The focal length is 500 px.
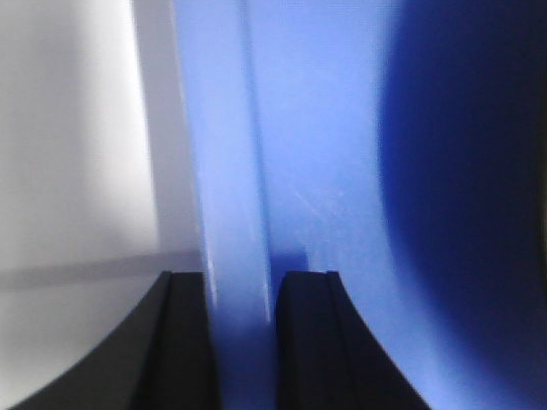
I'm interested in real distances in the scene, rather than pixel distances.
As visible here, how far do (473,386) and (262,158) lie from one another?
3.51 inches

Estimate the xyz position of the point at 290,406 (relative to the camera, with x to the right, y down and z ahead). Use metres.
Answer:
(0.002, 0.029, 0.075)

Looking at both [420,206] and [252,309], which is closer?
[252,309]

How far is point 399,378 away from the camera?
3.04 inches

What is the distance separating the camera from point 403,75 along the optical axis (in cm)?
14.1

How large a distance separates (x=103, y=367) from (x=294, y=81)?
0.300 feet

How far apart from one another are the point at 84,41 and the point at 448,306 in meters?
0.130

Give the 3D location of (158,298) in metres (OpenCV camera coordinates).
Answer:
(-0.022, 0.018, 0.095)

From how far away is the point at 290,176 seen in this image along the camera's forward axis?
138 mm

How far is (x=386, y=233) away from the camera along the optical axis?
143 mm

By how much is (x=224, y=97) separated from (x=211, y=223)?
1.03 inches

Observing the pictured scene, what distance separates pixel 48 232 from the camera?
0.478 feet

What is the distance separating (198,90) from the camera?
101 millimetres

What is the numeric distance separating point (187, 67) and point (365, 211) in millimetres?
67

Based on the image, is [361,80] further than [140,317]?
Yes

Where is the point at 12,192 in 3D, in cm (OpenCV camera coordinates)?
(-7.6, -0.4, 14.3)

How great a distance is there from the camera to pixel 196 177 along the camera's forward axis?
0.334 ft

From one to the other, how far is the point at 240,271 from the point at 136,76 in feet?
0.248

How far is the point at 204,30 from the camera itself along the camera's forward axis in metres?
0.101

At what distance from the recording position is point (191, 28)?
101 mm

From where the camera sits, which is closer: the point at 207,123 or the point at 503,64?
the point at 207,123
